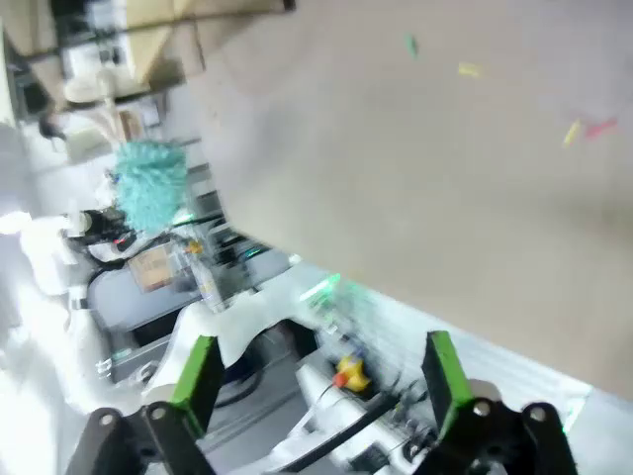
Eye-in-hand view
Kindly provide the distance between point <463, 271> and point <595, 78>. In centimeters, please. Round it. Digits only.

24

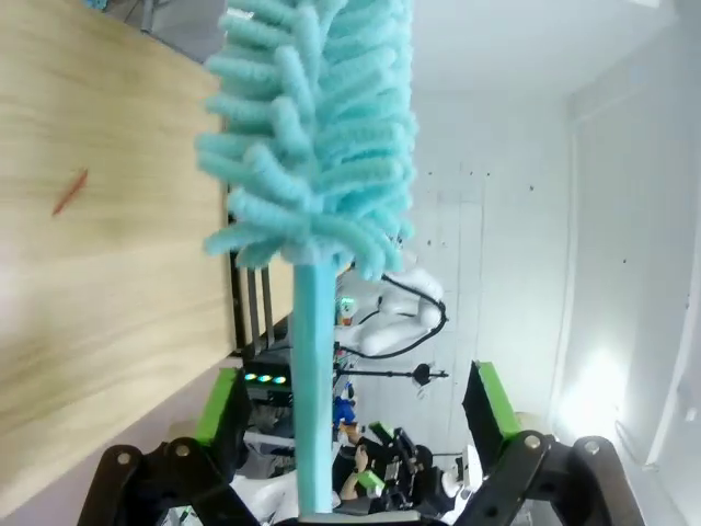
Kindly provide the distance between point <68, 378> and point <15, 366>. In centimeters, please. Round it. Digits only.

3

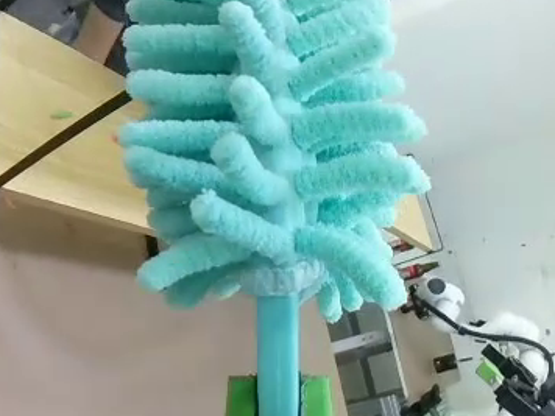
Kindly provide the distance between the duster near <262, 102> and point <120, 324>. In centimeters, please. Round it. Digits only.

68

